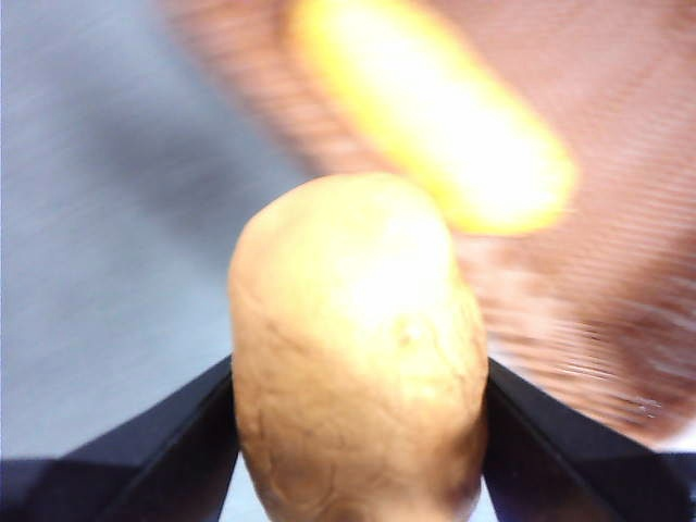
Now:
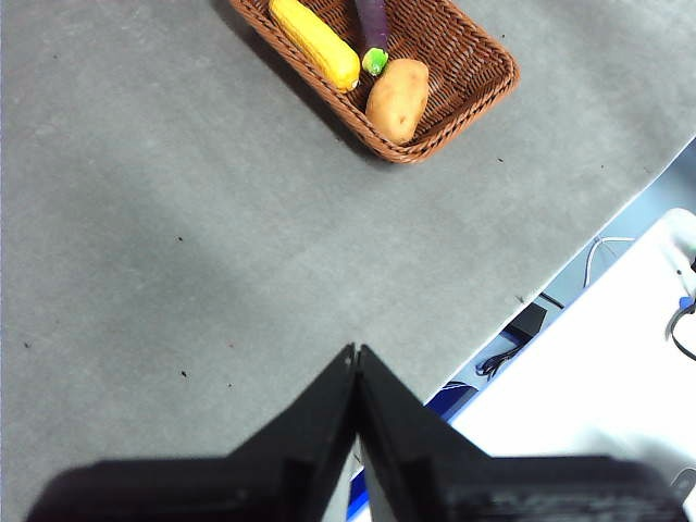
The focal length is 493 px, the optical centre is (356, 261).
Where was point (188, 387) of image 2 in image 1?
out of view
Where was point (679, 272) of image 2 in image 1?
out of view
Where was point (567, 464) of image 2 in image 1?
on the gripper
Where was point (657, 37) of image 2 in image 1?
out of view
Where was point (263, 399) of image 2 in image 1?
out of view
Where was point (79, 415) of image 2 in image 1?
out of view
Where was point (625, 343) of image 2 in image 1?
out of view
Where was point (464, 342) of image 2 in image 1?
out of view
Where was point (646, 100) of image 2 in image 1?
out of view
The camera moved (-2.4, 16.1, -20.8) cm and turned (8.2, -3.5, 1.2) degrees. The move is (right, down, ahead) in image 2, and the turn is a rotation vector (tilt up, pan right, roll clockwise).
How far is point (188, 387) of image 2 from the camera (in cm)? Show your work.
Match in image 1: out of view, so can't triangulate
Depth ≈ 40.6 cm
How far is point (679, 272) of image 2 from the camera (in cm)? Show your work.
Match in image 1: out of view, so can't triangulate
Depth ≈ 53.5 cm
